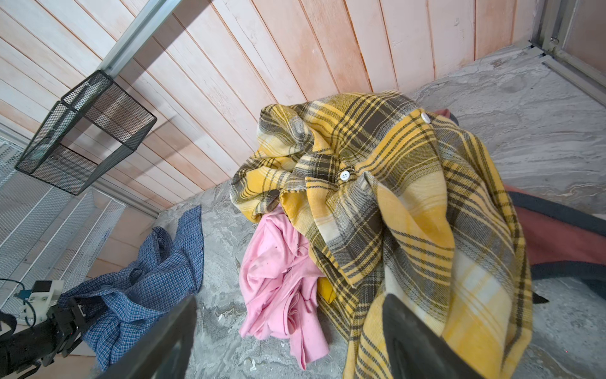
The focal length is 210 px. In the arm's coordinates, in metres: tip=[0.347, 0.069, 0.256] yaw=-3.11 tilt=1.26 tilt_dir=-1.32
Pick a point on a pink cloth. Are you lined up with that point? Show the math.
Pink cloth: at (281, 274)
Where the gripper would land if lowered straight down: (378, 344)
Gap right in the image ≈ -0.125 m
Gap up in the image ≈ 0.091 m
Image right, in the arm's axes = (cos(yaw), sin(yaw)) = (cos(-3.11), sin(-3.11)) = (-1.000, -0.032)
Image up, in the arm's axes = (-sin(yaw), cos(yaw)) = (0.032, -1.000)
Move = gap right × image right + gap up × image up = -0.125 × (-1.000, -0.032) + 0.091 × (0.032, -1.000) = (0.128, -0.087) m
New position = tip + move = (0.347, 0.069) + (0.128, -0.087) = (0.475, -0.018) m
Distance to move = √(0.128² + (-0.087)²) = 0.155 m
Lined up (within 0.02 m)? 0.155 ≥ 0.02, so no
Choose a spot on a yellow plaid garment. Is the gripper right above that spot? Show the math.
Yellow plaid garment: at (413, 231)
Where the gripper would land if lowered straight down: (378, 344)
Gap right in the image ≈ 0.060 m
Gap up in the image ≈ 0.065 m
Image right, in the arm's axes = (cos(yaw), sin(yaw)) = (cos(-3.11), sin(-3.11)) = (-1.000, -0.032)
Image up, in the arm's axes = (-sin(yaw), cos(yaw)) = (0.032, -1.000)
Move = gap right × image right + gap up × image up = 0.060 × (-1.000, -0.032) + 0.065 × (0.032, -1.000) = (-0.058, -0.067) m
New position = tip + move = (0.347, 0.069) + (-0.058, -0.067) = (0.289, 0.002) m
Distance to move = √((-0.058)² + (-0.067)²) = 0.089 m
Lined up (within 0.02 m)? 0.089 ≥ 0.02, so no
